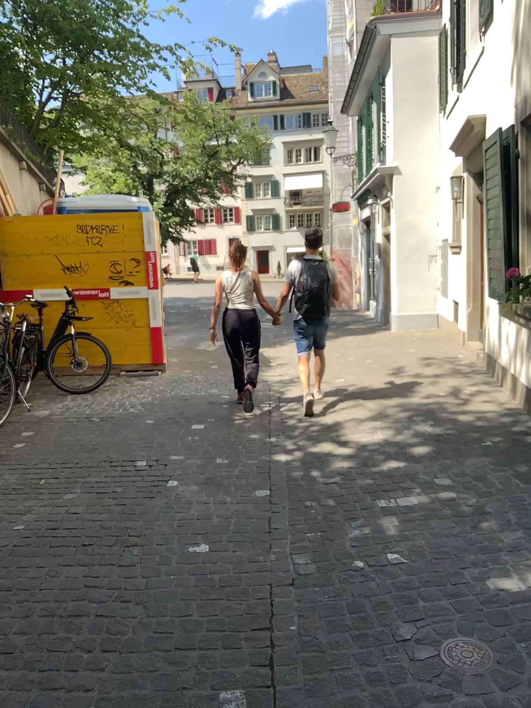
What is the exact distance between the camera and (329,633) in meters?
2.31

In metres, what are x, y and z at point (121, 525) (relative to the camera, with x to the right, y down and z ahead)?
(-0.81, 0.97, 3.32)

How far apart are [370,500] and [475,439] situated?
1.27m

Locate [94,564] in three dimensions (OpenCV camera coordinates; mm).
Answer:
(-843, 1037, 2900)

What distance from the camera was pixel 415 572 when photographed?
8.79ft

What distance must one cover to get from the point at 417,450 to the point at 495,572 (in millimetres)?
1700

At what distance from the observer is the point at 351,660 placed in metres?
2.15

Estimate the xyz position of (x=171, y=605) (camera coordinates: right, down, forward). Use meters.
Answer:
(-0.41, 1.09, 2.55)

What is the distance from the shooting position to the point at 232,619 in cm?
244

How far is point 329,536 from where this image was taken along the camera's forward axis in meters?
3.11

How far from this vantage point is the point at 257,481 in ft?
13.0

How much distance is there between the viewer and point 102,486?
153 inches

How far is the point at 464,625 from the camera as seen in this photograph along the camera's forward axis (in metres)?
2.28

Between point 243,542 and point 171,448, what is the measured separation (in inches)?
67.5

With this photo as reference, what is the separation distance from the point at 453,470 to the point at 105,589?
2.27 meters

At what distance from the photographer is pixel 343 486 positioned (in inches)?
148
